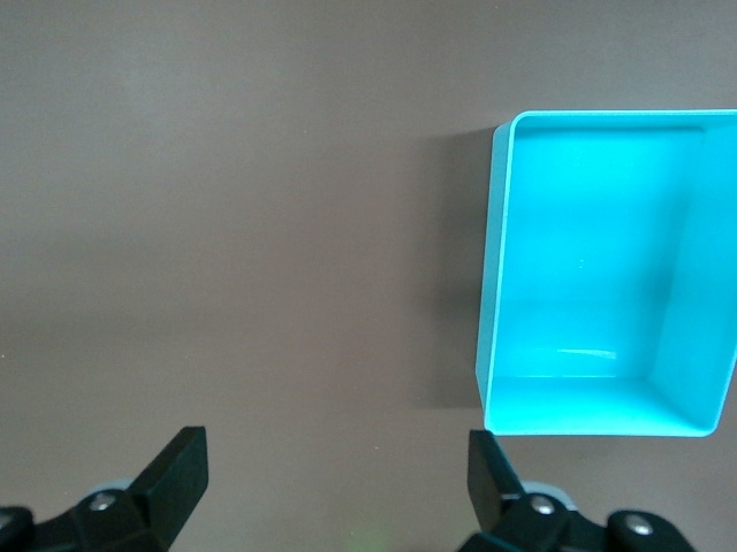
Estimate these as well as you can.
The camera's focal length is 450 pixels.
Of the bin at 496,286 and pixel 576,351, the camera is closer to the bin at 496,286.
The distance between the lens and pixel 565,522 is 9.9 cm.
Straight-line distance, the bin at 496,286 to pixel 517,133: 17.4 cm.
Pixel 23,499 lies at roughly 62.9 cm from the camera.
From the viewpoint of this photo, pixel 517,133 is 46.8 cm away.
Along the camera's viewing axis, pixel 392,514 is 61.8 cm out.
